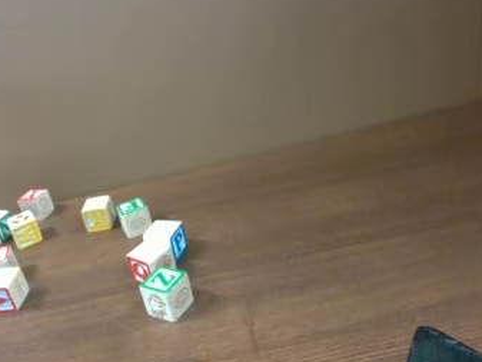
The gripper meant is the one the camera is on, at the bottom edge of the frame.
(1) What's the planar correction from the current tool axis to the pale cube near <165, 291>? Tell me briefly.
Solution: You'd move 17 mm left and 166 mm down.
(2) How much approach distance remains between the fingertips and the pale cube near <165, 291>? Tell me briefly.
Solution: Estimated 228 mm.
